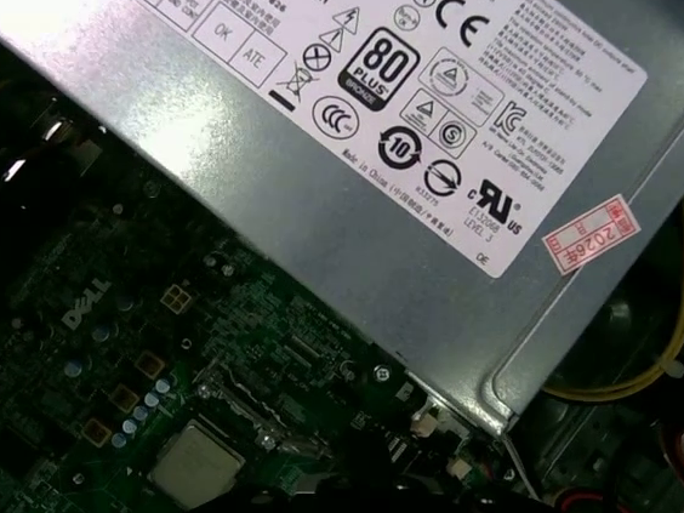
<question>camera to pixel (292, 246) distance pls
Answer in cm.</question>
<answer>7.6 cm</answer>
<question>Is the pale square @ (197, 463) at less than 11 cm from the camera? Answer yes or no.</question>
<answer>no</answer>
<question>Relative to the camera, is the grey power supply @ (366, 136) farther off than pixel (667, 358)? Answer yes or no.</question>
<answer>no</answer>
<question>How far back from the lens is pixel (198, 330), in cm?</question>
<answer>21.4 cm</answer>
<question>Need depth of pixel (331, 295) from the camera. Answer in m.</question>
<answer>0.076 m</answer>
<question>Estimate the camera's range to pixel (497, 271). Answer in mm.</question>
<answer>77 mm</answer>
